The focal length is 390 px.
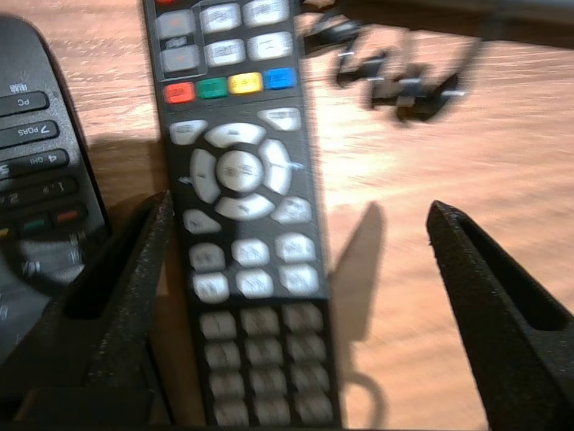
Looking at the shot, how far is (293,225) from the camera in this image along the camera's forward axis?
144 mm

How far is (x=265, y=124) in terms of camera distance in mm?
137

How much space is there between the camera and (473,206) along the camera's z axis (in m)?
0.167

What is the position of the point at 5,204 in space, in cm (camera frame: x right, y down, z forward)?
(-8.8, -0.4, 11.8)

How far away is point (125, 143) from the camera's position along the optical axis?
135mm

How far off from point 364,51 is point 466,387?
15.6 cm

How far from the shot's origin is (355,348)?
0.549 feet

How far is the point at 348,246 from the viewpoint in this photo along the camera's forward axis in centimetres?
16.0

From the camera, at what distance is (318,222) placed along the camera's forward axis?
146 mm

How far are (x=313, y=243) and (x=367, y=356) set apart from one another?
0.061 m

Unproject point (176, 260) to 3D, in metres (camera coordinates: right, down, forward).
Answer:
(-0.042, 0.017, 0.146)

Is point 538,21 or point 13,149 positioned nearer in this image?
point 13,149

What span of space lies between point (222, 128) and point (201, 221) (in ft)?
0.111

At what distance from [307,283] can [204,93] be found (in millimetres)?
78

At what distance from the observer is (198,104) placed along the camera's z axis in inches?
5.24

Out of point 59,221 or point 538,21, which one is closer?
point 59,221

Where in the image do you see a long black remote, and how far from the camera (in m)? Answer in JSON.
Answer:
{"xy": [246, 240], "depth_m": 0.142}
